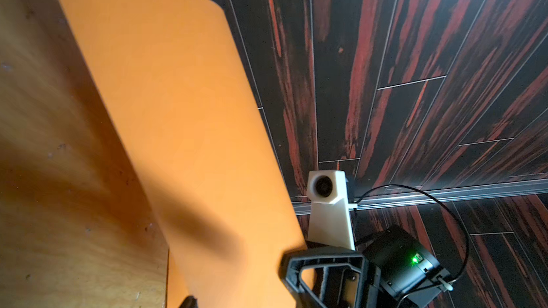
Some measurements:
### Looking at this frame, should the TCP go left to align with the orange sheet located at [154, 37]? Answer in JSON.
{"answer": true}

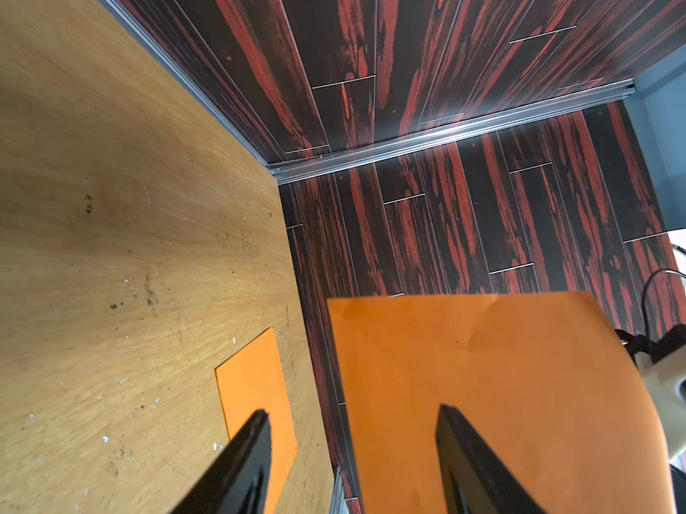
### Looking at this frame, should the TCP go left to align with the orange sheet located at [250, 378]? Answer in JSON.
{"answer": true}

